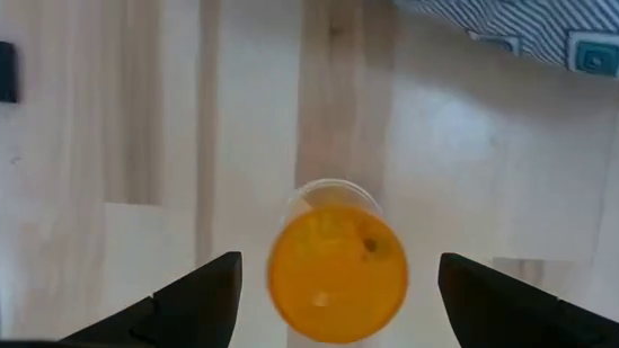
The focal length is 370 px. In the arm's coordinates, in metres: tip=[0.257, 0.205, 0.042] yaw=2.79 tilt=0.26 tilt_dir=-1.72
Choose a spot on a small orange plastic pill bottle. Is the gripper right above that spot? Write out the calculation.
Small orange plastic pill bottle: pixel (338, 276)
Where the gripper would land: (342, 267)
Gap right in the picture ≈ -0.002 m
Gap up in the picture ≈ 0.002 m
Picture right, in the arm's axes = (cos(yaw), sin(yaw)) = (cos(2.79), sin(2.79)) = (-0.939, 0.344)
Picture up, in the arm's axes = (-sin(yaw), cos(yaw)) = (-0.344, -0.939)
Move = gap right × picture right + gap up × picture up = -0.002 × (-0.939, 0.344) + 0.002 × (-0.344, -0.939) = (0.001, -0.003) m
Target = tip + move = (0.257, 0.205) + (0.001, -0.003) = (0.258, 0.202) m
Length of the move = √(0.001² + (-0.003)²) = 0.003 m
Lined up (within 0.02 m)? 0.003 < 0.02, so yes
